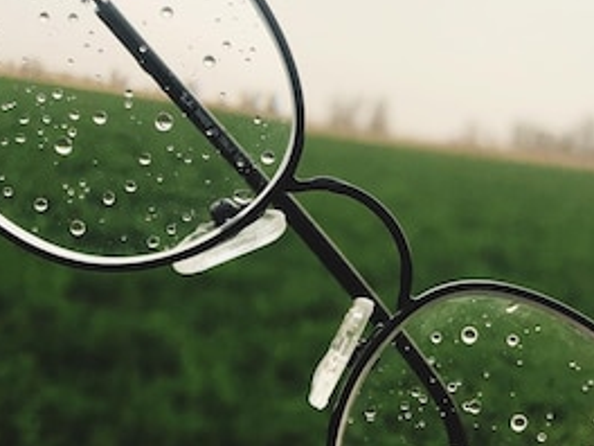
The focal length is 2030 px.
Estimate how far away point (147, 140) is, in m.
0.25
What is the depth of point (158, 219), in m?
0.25
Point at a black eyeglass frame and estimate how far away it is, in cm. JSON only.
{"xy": [304, 226], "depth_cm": 24.5}
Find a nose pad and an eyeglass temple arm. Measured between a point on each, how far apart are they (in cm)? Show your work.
Nose pad: at (230, 244), depth ~ 25.2 cm
Eyeglass temple arm: at (244, 161), depth ~ 25.1 cm
Gap across the image ~ 1.0 cm
Depth gap = 25.2 - 25.1 = 0.1 cm
Distance = sqrt(gap across the image**2 + depth gap**2) = sqrt(1.0**2 + 0.1**2) = 1.0 cm
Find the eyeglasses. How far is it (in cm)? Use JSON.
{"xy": [203, 174], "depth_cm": 25.2}
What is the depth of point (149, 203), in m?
0.25
